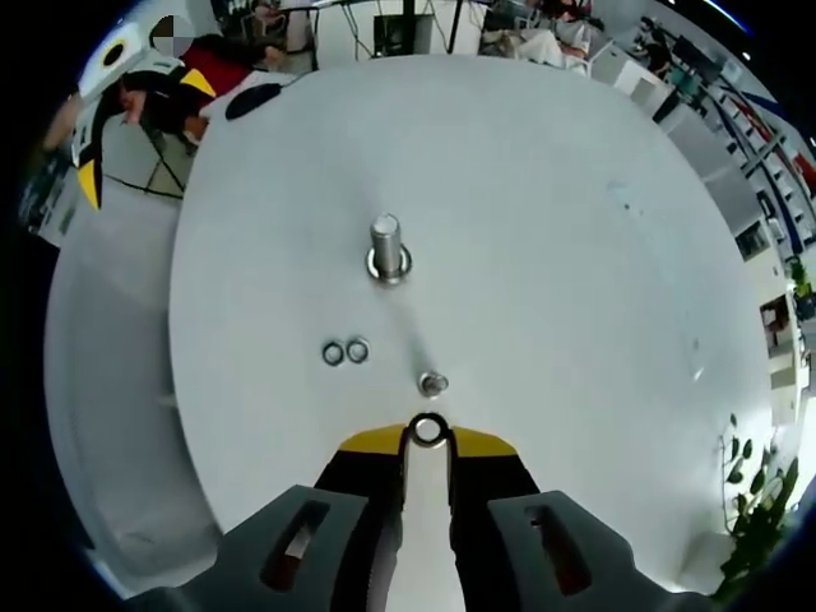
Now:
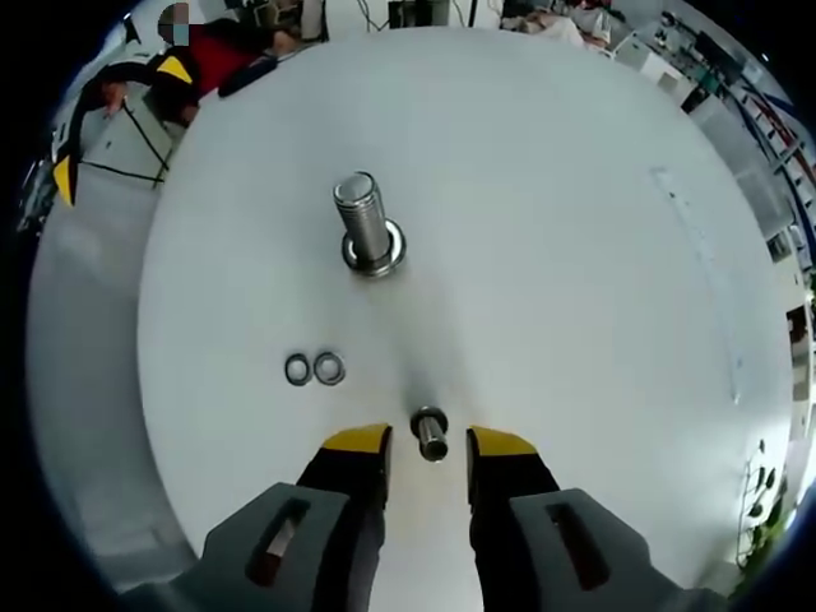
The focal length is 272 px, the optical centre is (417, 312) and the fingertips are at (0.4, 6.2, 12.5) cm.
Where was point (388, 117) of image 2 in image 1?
[388, 147]
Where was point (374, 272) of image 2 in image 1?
[388, 280]
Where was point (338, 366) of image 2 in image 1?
[365, 349]
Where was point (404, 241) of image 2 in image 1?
[410, 258]
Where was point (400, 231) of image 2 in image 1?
[407, 251]
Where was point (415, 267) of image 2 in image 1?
[419, 277]
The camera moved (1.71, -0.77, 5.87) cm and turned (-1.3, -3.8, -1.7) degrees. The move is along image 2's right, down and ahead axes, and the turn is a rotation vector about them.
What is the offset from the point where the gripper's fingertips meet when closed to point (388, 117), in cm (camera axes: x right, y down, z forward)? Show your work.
Match in image 1: (388, 147)
Lens distortion: too large to triangulate
Depth by eye ≈ 19.7 cm
Right of the camera ≈ -2.7 cm
Down from the camera ≈ -17.4 cm
Offset = (right, down, depth) - fingertips = (-2.7, -17.4, 19.7) - (0.4, 6.2, 12.5) = (-3.1, -23.6, 7.2) cm
Would the fingertips close on that exact spot? no
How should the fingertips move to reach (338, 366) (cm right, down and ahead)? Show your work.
Match in image 1: (365, 349)
Lens distortion: small
With the camera's turn undone = (365, 349) rotated by (1.3, 3.8, 1.7) degrees = (383, 341)
Disparity in x = 383 - 338 = 45 px
Pixels from centre = 383 - 417 = -34 px
Depth = (focal length × move right - pixels from centre × move ahead) / disparity = (272 × 1.71 - (-34) × 5.87) / 45 = (465.12 - (-199.58)) / 45 = 664.7 / 45 = 14.8 cm
Right of the camera ≈ -4.5 cm
Down from the camera ≈ 3.1 cm
Offset = (right, down, depth) - fingertips = (-4.5, 3.1, 14.8) - (0.4, 6.2, 12.5) = (-4.9, -3.1, 2.3) cm
Would the fingertips close on that exact spot? no
